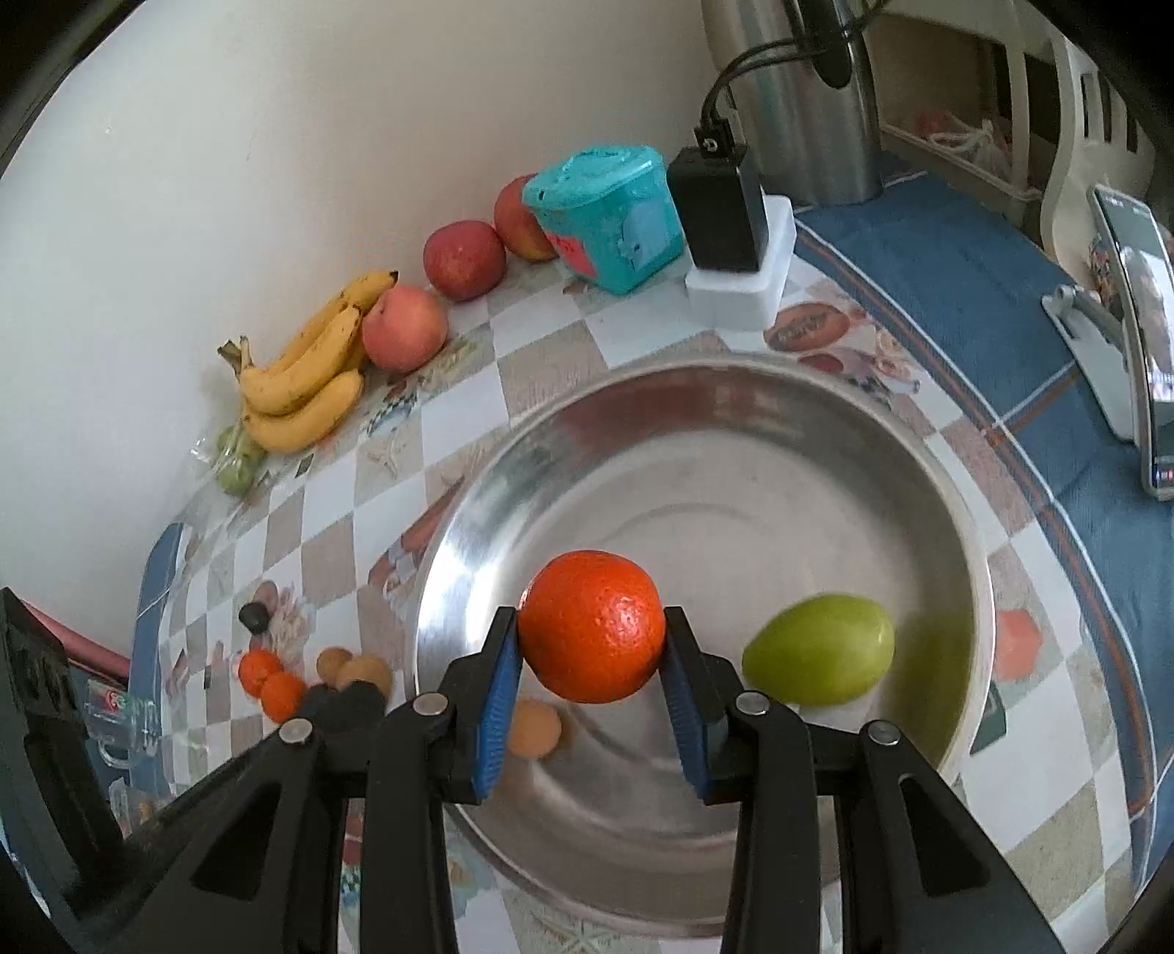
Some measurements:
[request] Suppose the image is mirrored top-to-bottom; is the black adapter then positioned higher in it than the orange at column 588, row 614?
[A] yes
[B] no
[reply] B
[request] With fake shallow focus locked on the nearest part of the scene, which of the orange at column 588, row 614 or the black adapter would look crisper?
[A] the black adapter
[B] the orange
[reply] B
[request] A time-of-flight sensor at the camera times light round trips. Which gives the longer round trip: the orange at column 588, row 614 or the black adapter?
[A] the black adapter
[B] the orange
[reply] A
